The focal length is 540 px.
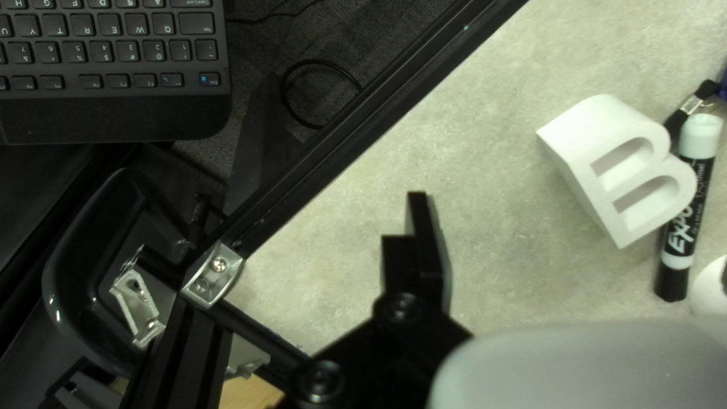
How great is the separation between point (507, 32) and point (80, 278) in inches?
10.80

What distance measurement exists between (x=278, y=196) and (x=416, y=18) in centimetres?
87.1

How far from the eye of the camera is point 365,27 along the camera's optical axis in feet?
3.54

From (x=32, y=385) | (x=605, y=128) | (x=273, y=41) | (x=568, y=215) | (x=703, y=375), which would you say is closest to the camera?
(x=703, y=375)

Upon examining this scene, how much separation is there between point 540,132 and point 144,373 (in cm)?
23.0

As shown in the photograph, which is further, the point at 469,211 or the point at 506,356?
the point at 469,211

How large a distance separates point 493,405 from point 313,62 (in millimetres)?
1089

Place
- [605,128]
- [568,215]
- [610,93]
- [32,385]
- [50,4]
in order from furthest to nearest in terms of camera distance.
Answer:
[32,385] > [50,4] > [568,215] > [610,93] > [605,128]

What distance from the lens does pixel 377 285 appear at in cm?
33.0

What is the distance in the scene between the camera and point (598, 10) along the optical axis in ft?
0.86

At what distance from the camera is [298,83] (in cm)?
112.4

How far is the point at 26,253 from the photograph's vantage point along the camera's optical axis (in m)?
0.72

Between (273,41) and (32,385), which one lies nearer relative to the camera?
(32,385)

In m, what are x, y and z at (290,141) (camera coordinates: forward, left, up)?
(0.997, 0.134, 0.117)

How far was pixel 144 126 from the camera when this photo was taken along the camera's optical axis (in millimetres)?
436

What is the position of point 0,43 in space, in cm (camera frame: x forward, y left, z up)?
(39.2, 26.6, 11.9)

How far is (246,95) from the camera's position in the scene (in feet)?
3.70

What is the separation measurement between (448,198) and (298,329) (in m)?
0.12

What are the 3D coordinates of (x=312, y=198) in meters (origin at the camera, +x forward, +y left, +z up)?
(0.297, 0.028, 0.004)

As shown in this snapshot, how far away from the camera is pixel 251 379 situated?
35.8 cm

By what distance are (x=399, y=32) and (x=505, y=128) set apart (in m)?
0.85

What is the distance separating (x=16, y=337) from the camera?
2.174ft
